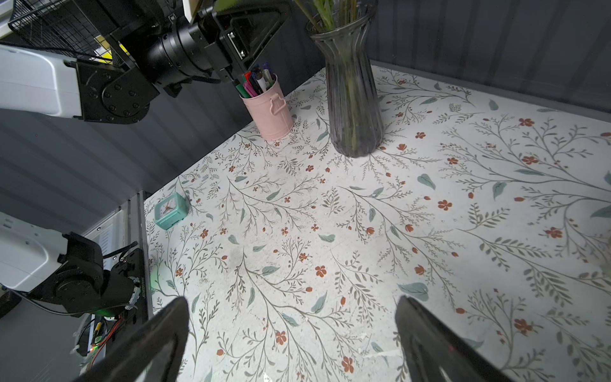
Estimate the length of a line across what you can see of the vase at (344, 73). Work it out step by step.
Real size ≈ 20.0 cm
Endpoints: (342, 26), (350, 156)
Size in the image = √((350 - 342)² + (156 - 26)²) = 130 px
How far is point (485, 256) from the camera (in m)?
0.259
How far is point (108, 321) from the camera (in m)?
0.368
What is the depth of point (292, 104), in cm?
61.2
